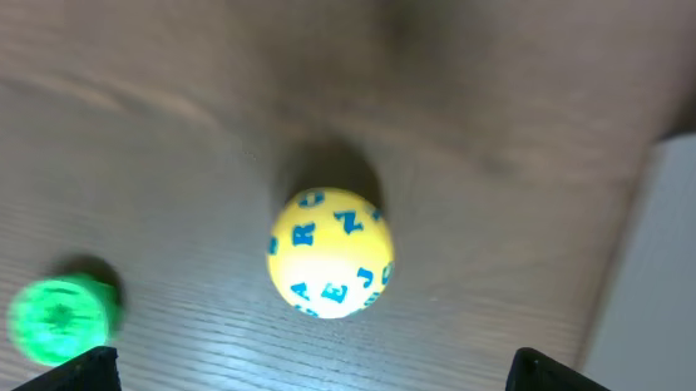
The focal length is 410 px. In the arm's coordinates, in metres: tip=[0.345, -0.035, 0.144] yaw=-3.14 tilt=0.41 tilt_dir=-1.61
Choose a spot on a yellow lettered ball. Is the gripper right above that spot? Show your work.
Yellow lettered ball: pixel (331, 246)
Spot straight below the gripper: (301, 289)
Gap right in the image ≈ 0.014 m
Gap up in the image ≈ 0.021 m
Image right, in the arm's axes = (cos(yaw), sin(yaw)) = (cos(-3.14), sin(-3.14)) = (-1.000, -0.002)
Image up, in the arm's axes = (-sin(yaw), cos(yaw)) = (0.002, -1.000)
Move = gap right · image right + gap up · image up = 0.014 · (-1.000, -0.002) + 0.021 · (0.002, -1.000) = (-0.014, -0.021) m
Target = tip + move = (0.345, -0.035) + (-0.014, -0.021) = (0.331, -0.056) m
Distance to move = √((-0.014)² + (-0.021)²) = 0.025 m
Lined up (within 0.02 m)? 0.025 ≥ 0.02, so no
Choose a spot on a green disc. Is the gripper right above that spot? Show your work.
Green disc: pixel (63, 308)
Spot straight below the gripper: (301, 289)
Gap right in the image ≈ -0.133 m
Gap up in the image ≈ -0.020 m
Image right, in the arm's axes = (cos(yaw), sin(yaw)) = (cos(-3.14), sin(-3.14)) = (-1.000, -0.002)
Image up, in the arm's axes = (-sin(yaw), cos(yaw)) = (0.002, -1.000)
Move = gap right · image right + gap up · image up = -0.133 · (-1.000, -0.002) + (-0.020) · (0.002, -1.000) = (0.133, 0.020) m
Target = tip + move = (0.345, -0.035) + (0.133, 0.020) = (0.478, -0.015) m
Distance to move = √(0.133² + 0.020²) = 0.134 m
Lined up (within 0.02 m)? 0.134 ≥ 0.02, so no
